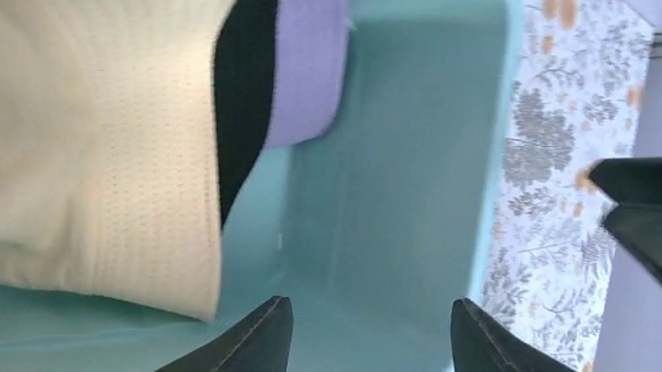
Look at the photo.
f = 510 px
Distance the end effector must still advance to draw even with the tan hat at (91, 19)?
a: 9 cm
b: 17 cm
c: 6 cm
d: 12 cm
d
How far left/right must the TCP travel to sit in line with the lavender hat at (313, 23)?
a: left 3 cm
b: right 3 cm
a
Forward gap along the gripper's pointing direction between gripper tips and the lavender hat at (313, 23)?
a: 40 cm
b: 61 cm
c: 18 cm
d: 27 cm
c
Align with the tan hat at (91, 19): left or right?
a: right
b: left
b
